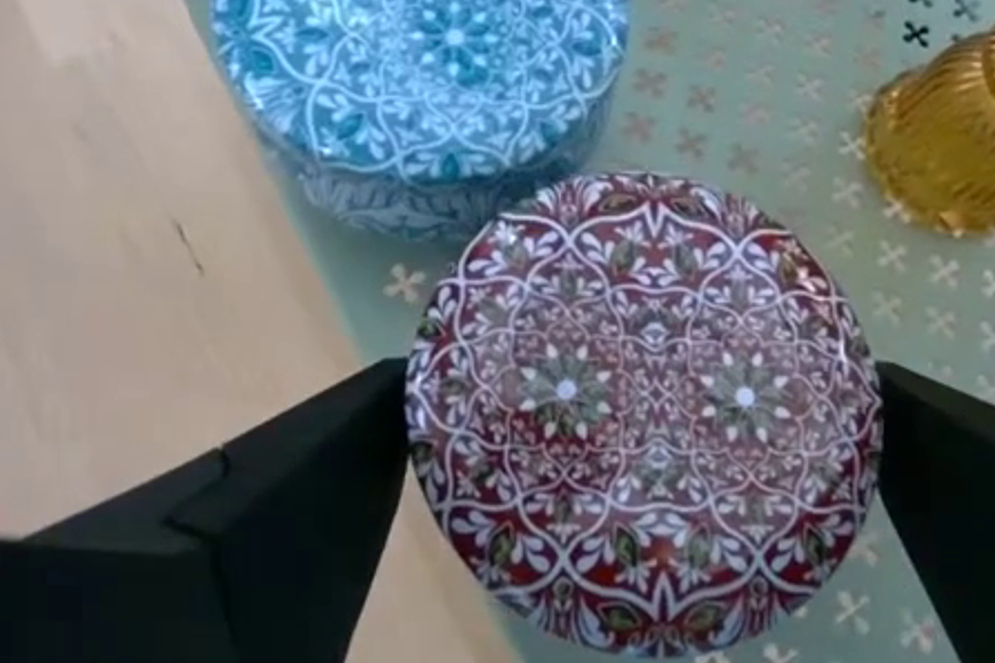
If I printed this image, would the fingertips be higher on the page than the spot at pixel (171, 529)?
yes

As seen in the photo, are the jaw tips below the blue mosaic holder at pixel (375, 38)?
yes

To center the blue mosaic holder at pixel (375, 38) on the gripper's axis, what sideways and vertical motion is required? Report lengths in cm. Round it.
4 left / 5 up

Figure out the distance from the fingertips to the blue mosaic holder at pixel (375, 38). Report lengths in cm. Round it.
6

